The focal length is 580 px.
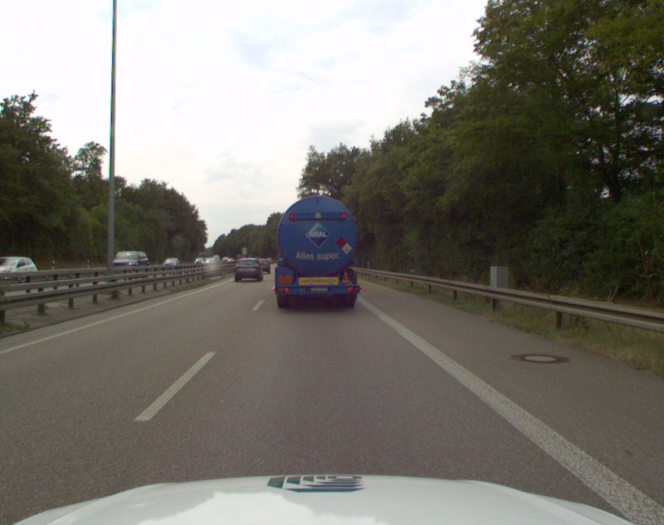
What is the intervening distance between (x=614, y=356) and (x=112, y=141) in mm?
19826

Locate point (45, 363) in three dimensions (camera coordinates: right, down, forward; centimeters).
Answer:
(-438, 152, 862)

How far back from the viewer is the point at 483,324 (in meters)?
13.6

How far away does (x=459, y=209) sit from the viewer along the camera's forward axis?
26.2m

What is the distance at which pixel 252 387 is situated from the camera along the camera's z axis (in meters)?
6.95

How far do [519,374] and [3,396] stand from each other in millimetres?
6337

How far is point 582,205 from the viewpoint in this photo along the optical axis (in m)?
18.7

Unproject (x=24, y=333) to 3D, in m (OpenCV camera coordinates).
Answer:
(-6.74, 1.54, 12.35)

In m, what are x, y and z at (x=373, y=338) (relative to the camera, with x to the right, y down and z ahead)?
(0.77, 1.45, 11.27)

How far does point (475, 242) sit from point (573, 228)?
334 inches

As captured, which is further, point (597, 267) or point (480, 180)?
point (480, 180)

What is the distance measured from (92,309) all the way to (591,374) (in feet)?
46.9

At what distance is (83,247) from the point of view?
2550 inches

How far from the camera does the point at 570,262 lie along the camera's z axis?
1870cm

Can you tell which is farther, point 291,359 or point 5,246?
point 5,246

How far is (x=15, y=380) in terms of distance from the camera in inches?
290

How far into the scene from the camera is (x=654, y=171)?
20.2 meters

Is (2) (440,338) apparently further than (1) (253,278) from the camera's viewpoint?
No

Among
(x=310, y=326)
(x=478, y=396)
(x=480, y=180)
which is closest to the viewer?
(x=478, y=396)

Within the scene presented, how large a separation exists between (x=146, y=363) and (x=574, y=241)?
1451 cm

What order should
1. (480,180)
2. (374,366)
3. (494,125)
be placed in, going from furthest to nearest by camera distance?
(480,180), (494,125), (374,366)

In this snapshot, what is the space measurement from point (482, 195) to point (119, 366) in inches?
719

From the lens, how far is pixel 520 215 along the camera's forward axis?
22739 mm
